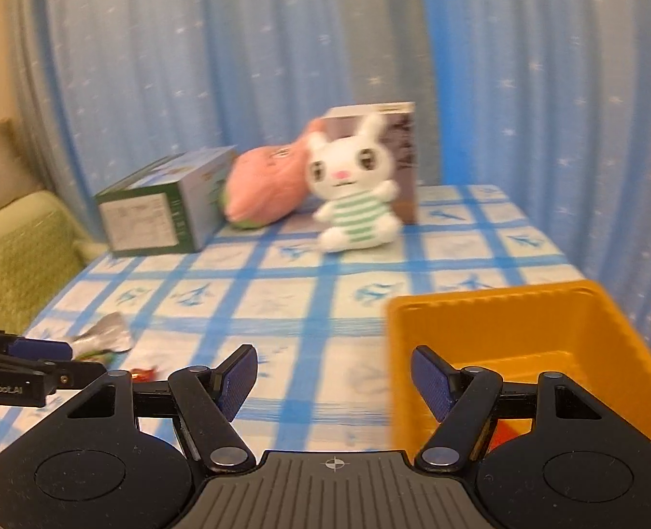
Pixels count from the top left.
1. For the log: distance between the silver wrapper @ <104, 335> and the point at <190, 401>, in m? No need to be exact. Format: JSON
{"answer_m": 0.39}
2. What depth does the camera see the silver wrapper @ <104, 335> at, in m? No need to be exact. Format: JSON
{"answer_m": 0.38}
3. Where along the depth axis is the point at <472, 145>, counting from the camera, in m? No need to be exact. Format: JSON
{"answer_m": 0.69}
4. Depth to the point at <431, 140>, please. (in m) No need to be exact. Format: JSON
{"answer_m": 0.69}
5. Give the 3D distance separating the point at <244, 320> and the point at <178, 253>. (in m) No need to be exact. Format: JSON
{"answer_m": 0.24}
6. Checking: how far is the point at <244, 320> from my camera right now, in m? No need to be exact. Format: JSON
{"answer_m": 0.41}
